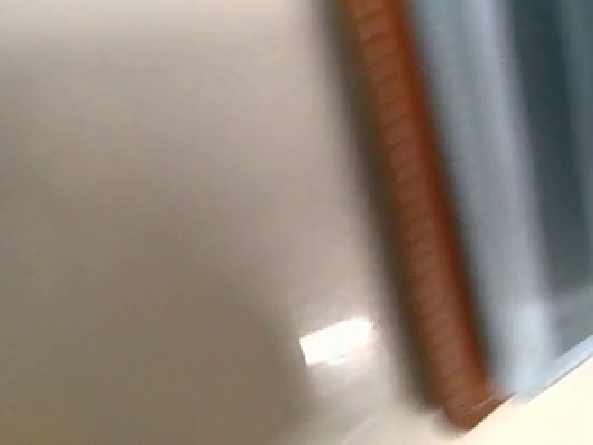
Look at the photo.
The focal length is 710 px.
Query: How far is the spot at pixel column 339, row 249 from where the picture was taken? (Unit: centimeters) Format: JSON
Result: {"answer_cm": 10.8}
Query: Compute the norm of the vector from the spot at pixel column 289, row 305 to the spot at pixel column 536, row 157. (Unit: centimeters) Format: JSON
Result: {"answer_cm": 4.1}
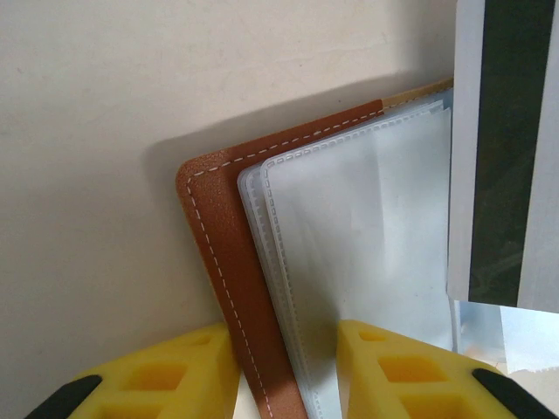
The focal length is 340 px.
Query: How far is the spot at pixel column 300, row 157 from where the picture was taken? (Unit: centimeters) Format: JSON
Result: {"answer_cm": 7.6}
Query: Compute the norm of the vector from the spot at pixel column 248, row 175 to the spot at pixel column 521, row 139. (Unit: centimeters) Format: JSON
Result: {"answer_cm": 6.6}
